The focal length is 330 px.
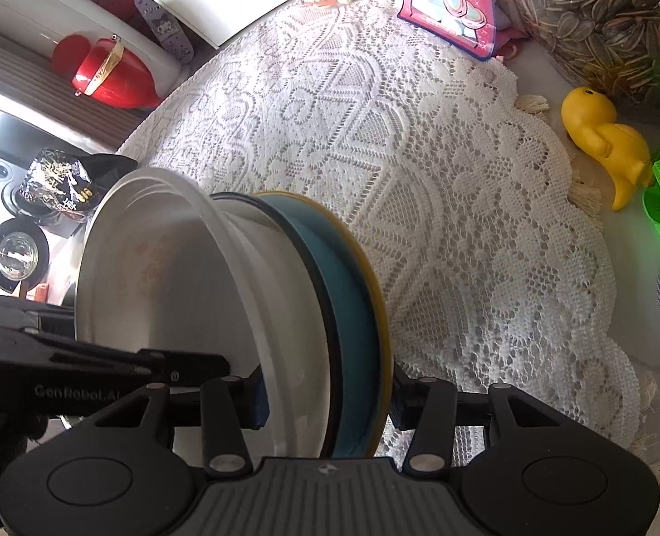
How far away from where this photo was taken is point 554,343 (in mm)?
136

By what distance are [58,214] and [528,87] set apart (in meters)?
2.38

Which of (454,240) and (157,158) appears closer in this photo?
(454,240)

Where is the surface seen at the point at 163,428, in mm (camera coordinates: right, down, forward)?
(-40, 38, 68)

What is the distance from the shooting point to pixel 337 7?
31.7 cm

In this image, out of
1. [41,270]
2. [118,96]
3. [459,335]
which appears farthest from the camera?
[41,270]

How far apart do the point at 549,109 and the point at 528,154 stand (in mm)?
46

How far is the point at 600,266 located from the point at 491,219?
0.228 feet

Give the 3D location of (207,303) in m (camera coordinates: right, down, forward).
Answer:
(-0.060, 0.017, 0.157)

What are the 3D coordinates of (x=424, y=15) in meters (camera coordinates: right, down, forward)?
(0.084, -0.228, 0.233)

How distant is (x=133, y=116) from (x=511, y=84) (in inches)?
68.97

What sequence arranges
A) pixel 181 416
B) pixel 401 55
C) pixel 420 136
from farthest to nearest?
1. pixel 401 55
2. pixel 420 136
3. pixel 181 416

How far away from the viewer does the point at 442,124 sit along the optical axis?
20.8cm

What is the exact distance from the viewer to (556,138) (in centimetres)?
15.9

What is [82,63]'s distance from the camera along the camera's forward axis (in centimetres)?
90.7

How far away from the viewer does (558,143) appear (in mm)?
158

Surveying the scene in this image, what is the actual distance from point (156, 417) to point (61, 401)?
0.05 m

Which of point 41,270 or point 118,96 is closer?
point 118,96

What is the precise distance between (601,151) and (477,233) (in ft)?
0.29

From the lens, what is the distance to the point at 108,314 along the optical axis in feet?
0.44

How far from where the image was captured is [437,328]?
176 mm

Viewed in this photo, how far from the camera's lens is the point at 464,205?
18.7cm

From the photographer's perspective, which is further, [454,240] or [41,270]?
[41,270]
